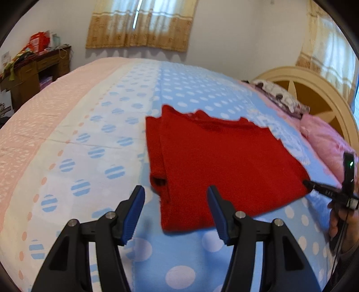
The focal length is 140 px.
Q: Given the red knitted sweater @ (224, 161) and the spot at (186, 125), return the one closer to the camera.
1: the spot at (186, 125)
2: the red knitted sweater @ (224, 161)
A: 2
Q: Q: distance between the spot at (276, 77) and the red knitted sweater @ (224, 161)?
1: 0.961 m
2: 1.709 m
A: 2
Q: Say the depth of the spot at (241, 156).
1: 0.370 m
2: 0.547 m
3: 0.250 m
A: 3
Q: Does the spot at (207, 50) lie farther from the camera than the spot at (278, 184)?
1: No
2: Yes
A: 2
Q: Which has the lower depth value, the spot at (127, 43) or the spot at (276, 77)?
1: the spot at (127, 43)
2: the spot at (276, 77)
A: 2
Q: Tell me how far into the scene the spot at (141, 39) sits, measured from the camera.
1: 1.364 m
2: 2.160 m
3: 0.544 m
4: 0.861 m
A: 1
Q: How far from the spot at (127, 43) is the spot at (241, 156)?
1: 3.079 m
2: 2.068 m
3: 1.389 m
A: 2
Q: What is the true 3D distance from the spot at (186, 125) to the spot at (278, 184)?
1: 1.056 m
2: 0.489 m
3: 0.226 m
A: 3
